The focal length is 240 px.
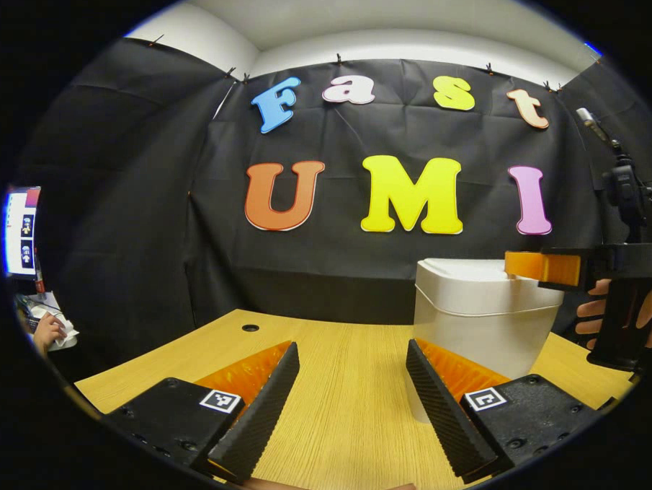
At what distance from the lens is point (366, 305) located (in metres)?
0.696

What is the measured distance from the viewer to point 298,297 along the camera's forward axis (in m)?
0.745

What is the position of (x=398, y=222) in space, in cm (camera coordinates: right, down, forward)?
(22.8, -8.1, 69.6)

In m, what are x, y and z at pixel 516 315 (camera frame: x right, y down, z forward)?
(0.210, 0.091, 0.180)

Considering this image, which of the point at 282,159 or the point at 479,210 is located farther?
the point at 282,159

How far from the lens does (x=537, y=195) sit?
55.6 cm

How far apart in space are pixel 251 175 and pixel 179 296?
57.6 centimetres

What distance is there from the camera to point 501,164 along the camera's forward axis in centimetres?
60.4

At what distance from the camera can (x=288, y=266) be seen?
74.9cm

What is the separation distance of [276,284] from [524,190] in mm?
965

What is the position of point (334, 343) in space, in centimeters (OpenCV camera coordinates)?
(1.6, 29.4, 55.5)

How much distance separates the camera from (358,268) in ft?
2.306

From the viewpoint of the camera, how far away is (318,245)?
2.427 feet

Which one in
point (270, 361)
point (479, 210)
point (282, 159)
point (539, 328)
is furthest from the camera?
point (282, 159)

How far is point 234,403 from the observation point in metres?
0.065

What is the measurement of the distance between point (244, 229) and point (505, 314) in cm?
77.5

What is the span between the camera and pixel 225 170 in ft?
2.517

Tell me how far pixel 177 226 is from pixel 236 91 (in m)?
0.725

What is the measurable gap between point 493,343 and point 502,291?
7.4 cm

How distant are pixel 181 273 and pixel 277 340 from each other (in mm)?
480

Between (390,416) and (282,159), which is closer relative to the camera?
(390,416)

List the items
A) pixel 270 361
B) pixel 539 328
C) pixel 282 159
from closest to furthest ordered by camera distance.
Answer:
pixel 270 361, pixel 539 328, pixel 282 159

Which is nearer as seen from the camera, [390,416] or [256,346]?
[390,416]
